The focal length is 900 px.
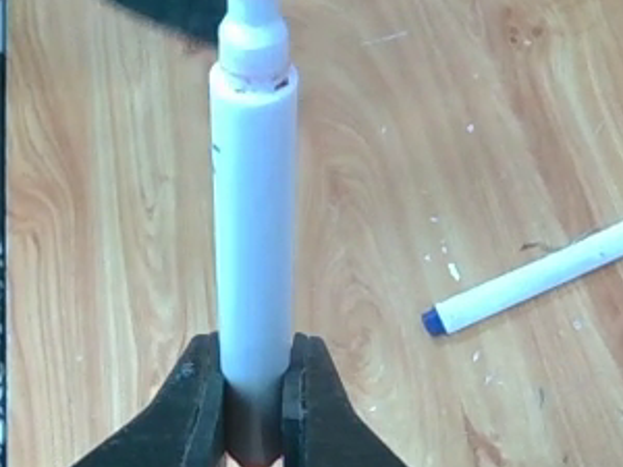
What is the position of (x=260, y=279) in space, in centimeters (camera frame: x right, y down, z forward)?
(-0.6, 0.6, 10.8)

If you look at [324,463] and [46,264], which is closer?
[324,463]

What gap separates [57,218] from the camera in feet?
1.47

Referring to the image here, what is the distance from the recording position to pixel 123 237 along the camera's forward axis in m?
0.43

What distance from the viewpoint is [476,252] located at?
1.220 feet

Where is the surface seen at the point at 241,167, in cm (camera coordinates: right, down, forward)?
(-0.8, -0.7, 9.7)

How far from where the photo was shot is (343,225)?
0.40 meters

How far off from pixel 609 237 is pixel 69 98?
292 millimetres

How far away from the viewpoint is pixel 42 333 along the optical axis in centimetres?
41.7

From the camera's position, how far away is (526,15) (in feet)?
1.38

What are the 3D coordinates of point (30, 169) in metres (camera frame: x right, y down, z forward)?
(-0.148, -0.034, 0.469)

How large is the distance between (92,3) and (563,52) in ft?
0.88

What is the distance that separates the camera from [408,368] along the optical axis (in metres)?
0.36

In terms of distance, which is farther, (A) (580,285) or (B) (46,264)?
(B) (46,264)

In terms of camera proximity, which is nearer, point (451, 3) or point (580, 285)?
point (580, 285)

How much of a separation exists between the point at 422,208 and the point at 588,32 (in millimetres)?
113

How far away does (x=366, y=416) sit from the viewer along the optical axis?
0.35m

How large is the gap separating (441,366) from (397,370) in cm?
1.8

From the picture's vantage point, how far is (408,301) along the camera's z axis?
370 millimetres

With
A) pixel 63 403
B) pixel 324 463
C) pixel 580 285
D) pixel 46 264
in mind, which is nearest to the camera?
pixel 324 463

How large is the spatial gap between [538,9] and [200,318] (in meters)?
0.21

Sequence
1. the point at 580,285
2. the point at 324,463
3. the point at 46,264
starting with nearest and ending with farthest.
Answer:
the point at 324,463 < the point at 580,285 < the point at 46,264

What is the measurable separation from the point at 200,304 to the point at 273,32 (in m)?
0.32
